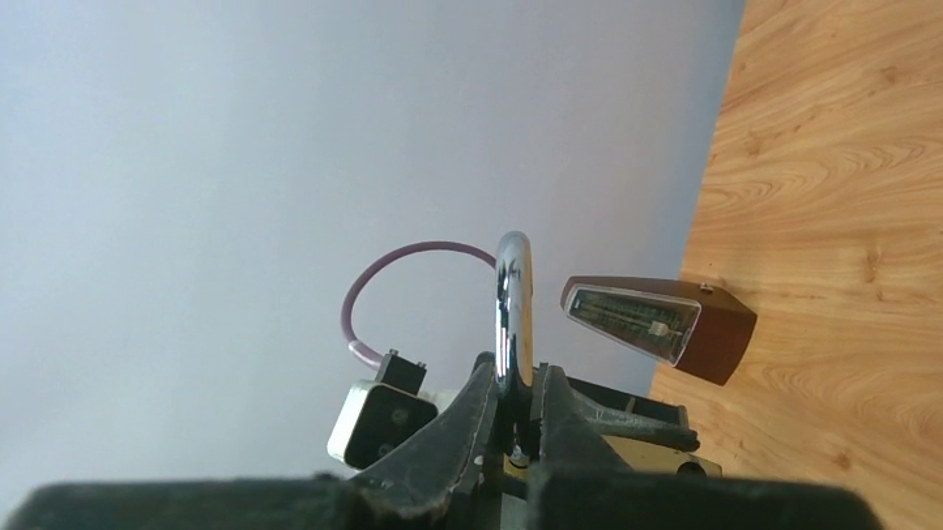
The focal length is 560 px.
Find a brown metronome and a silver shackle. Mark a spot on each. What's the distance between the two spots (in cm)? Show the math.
Brown metronome: pixel (681, 320), depth ≈ 61.0 cm
Silver shackle: pixel (515, 257), depth ≈ 12.0 cm
Difference across the image ≈ 16.4 cm
Depth difference = 61.0 - 12.0 = 49.0 cm
Distance = √(difference across the image² + depth difference²) = √(16.4² + 49.0²) = 51.7 cm
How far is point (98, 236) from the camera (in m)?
0.66
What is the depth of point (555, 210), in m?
0.80
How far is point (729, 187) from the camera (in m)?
0.72
